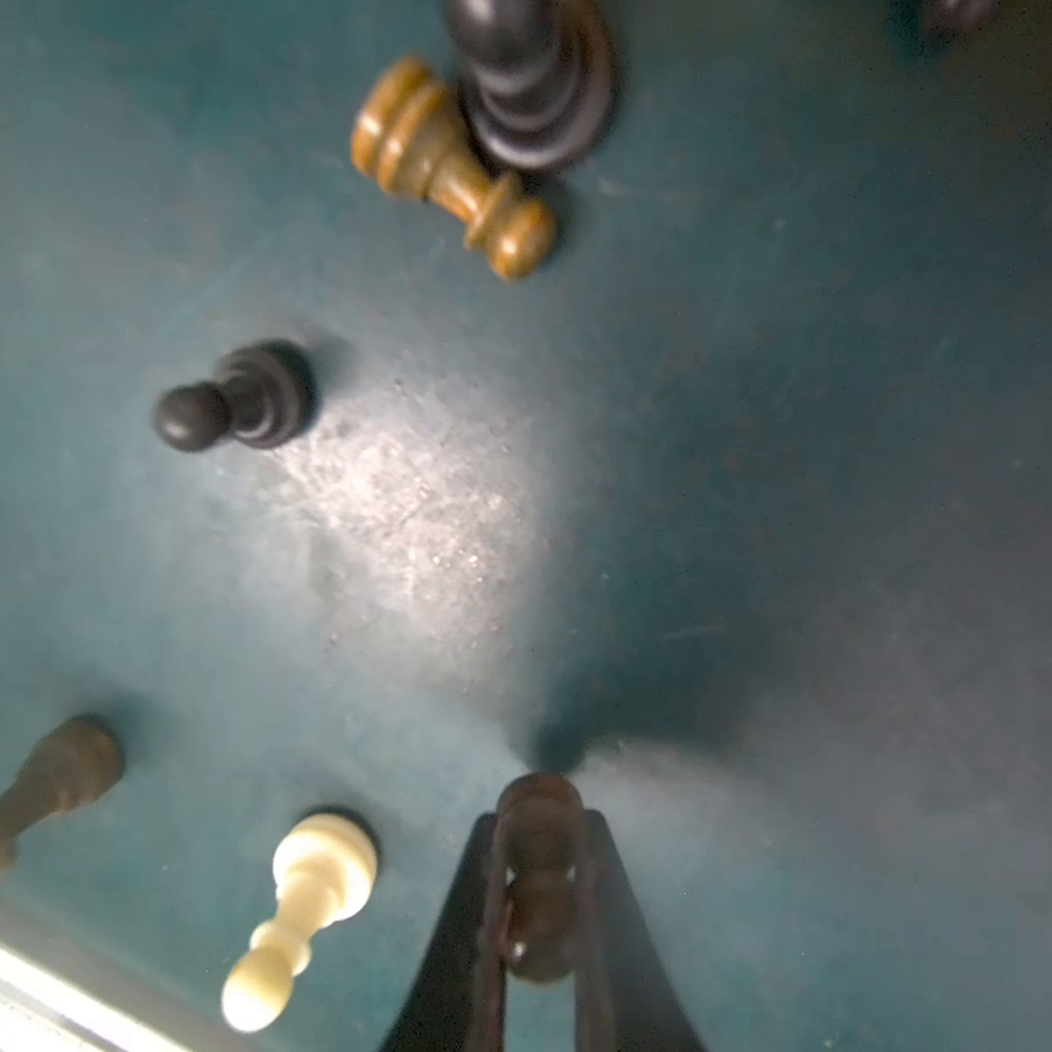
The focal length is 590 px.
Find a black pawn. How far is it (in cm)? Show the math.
Position in the image: (251, 407)
Edges: (159, 434), (311, 377)
Size in the image = √((311 - 159)² + (434 - 377)²) = 162 px
Physical size ≈ 2.6 cm
Distance = focal length · physical size / size in the image = 590 · 2.6 / 162 = 9.5 cm
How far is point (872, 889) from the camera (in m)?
0.113
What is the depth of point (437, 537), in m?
0.108
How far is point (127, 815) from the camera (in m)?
0.142
